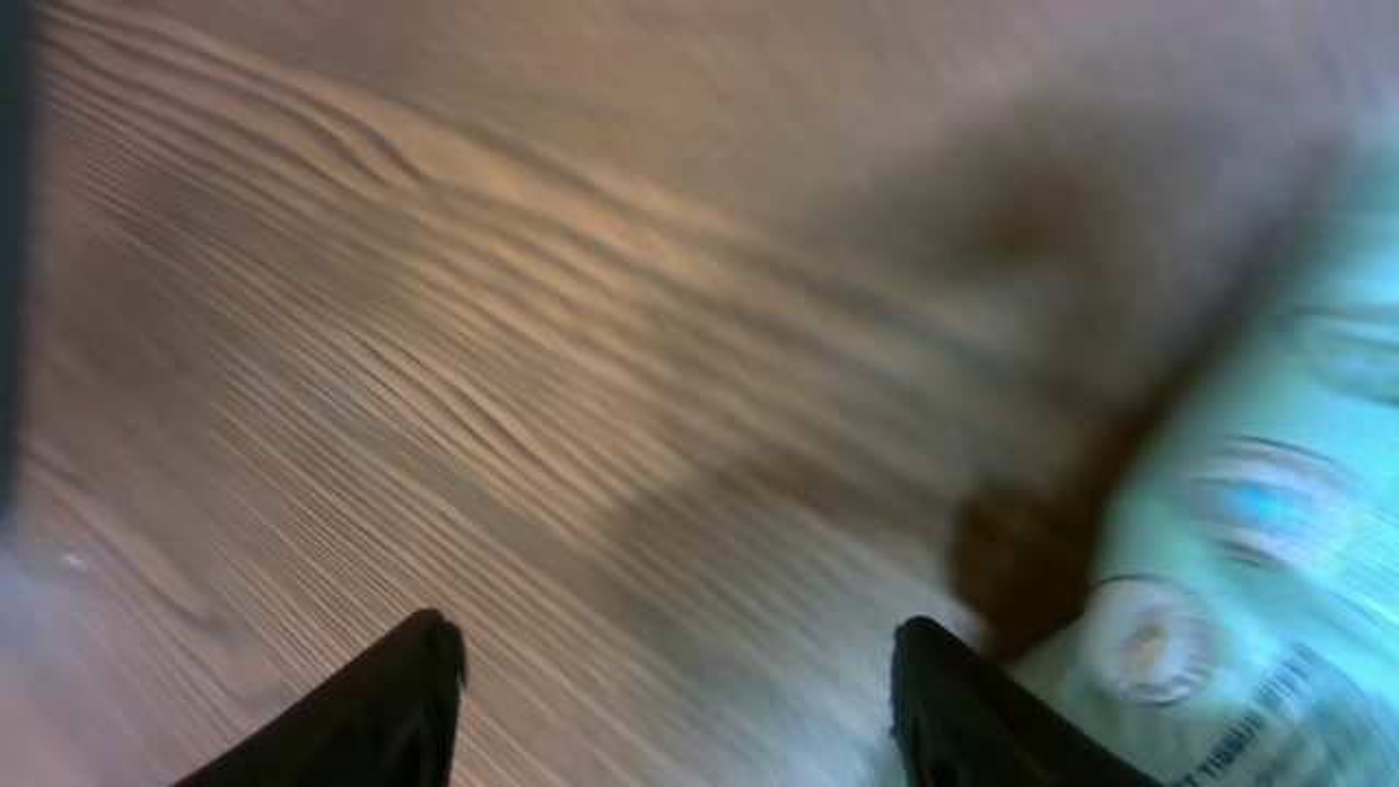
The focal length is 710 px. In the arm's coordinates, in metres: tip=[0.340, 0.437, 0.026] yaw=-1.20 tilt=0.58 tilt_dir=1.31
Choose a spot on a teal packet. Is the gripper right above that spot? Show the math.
Teal packet: pixel (1220, 667)
Where the gripper would land: (778, 576)
Error right in the image ~ 0.062 m
Error up in the image ~ 0.002 m
Image right, in the arm's axes = (cos(yaw), sin(yaw)) = (cos(-1.20), sin(-1.20)) = (0.362, -0.932)
Image up, in the arm's axes = (-sin(yaw), cos(yaw)) = (0.932, 0.362)
Move = error right * image right + error up * image up = 0.062 * (0.362, -0.932) + 0.002 * (0.932, 0.362) = (0.024, -0.057) m
Target = tip + move = (0.340, 0.437) + (0.024, -0.057) = (0.364, 0.380) m
Distance to move = sqrt(0.024**2 + (-0.057)**2) = 0.062 m
Lined up (within 0.02 m)? 0.062 >= 0.02, so no
